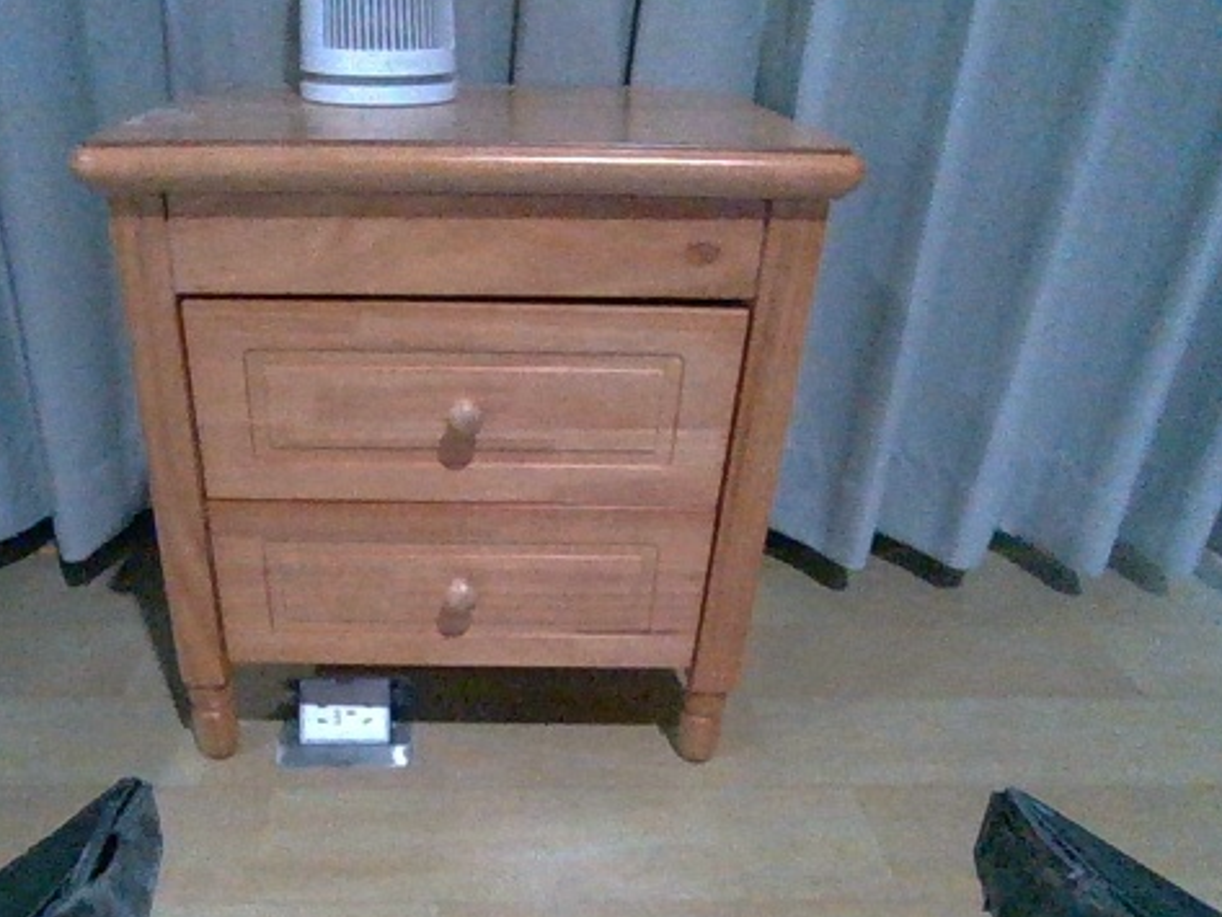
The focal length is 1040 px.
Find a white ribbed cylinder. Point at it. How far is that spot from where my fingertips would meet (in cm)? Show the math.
Where the fingertips would meet: pixel (562, 826), depth: about 10.2 cm
White ribbed cylinder: pixel (381, 42), depth: about 71.8 cm
Ahead = object depth - fingertip depth = 71.8 - 10.2 = 61.6 cm
Right of the fingertips: about -7.2 cm
Down from the fingertips: about -41.9 cm
Distance = sqrt(ahead^2 + right^2 + down^2) = sqrt(61.6^2 + (-7.2)^2 + (-41.9)^2) = 74.8 cm
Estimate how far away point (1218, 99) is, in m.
0.840
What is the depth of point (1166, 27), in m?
0.821
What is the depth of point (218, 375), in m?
0.695
